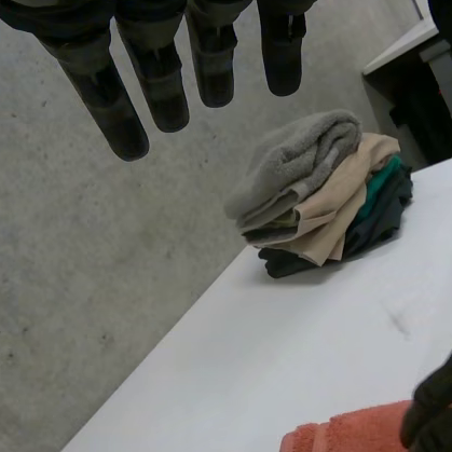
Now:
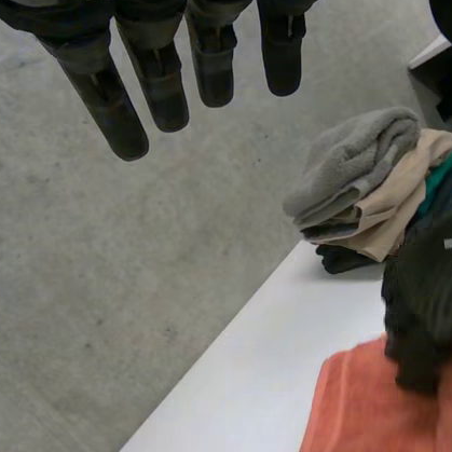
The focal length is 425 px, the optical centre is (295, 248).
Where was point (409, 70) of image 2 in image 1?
[363, 76]
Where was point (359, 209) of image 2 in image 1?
[298, 213]
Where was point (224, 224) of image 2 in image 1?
[168, 227]
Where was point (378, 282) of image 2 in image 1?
[318, 287]
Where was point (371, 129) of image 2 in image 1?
[310, 132]
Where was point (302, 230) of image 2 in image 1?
[244, 233]
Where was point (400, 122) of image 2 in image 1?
[341, 125]
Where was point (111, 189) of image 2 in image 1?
[42, 188]
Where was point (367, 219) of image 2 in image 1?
[305, 223]
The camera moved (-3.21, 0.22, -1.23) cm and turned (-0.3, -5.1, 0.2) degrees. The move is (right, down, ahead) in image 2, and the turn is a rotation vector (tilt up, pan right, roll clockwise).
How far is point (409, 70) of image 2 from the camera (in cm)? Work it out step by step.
Match in image 1: (363, 76)
Lens distortion: small
With the camera's turn undone = (363, 76) rotated by (0.3, 5.1, -0.2) degrees = (402, 70)
Shift in x = 402 − 409 = -7 px, too small to triangulate
Depth ≈ 167.4 cm
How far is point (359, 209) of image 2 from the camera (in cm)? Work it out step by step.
Match in image 1: (298, 213)
Lens distortion: small
With the camera's turn undone = (298, 213) rotated by (0.3, 5.1, -0.2) degrees = (336, 211)
Shift in x = 336 − 359 = -23 px
Pixels from centre = 336 − 295 = 41 px
Depth = (focal length × move right − pixels from centre × move ahead) ÷ shift = (425 × (-3.21) − 41 × (-1.23)) ÷ (-23) = (-1364.25 − (-50.43)) ÷ (-23) = -1313.82 ÷ (-23) = 57.1 cm
